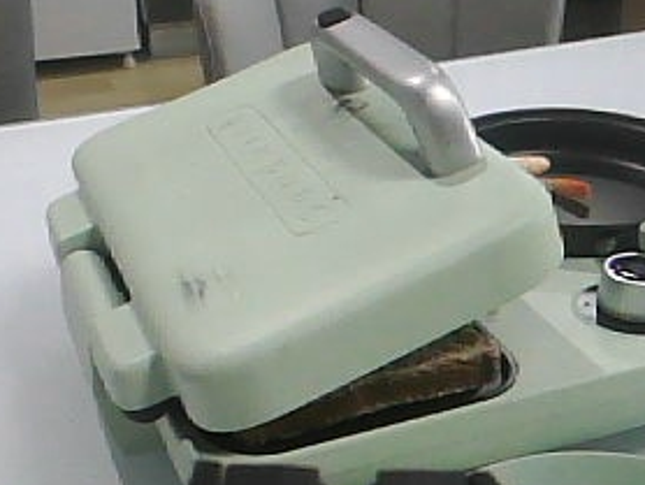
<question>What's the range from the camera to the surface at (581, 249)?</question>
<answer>56cm</answer>
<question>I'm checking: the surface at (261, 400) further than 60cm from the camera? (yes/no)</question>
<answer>no</answer>
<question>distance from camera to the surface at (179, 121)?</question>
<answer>59cm</answer>
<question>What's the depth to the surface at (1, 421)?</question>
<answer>56cm</answer>
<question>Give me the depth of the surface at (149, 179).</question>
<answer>55cm</answer>
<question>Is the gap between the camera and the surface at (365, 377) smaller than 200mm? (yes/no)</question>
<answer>no</answer>
